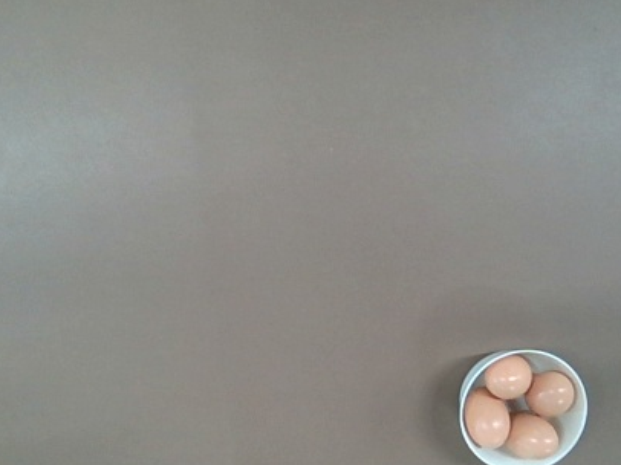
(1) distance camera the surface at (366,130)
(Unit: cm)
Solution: Roughly 56 centimetres from the viewpoint.
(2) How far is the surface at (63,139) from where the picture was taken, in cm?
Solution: 56 centimetres, roughly.
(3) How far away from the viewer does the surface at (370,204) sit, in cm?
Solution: It's about 56 centimetres away.
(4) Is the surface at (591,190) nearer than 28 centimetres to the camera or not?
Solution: No.
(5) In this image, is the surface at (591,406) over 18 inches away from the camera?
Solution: Yes.
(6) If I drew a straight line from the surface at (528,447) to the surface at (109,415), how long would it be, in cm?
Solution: Around 40 centimetres, point to point.
